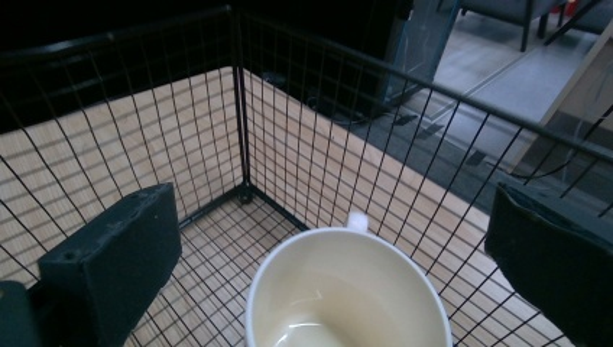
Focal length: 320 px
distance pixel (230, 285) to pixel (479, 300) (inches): 7.4
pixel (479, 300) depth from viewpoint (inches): 9.3
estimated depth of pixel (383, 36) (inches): 43.6
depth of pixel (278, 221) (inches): 10.9
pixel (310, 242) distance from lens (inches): 6.0
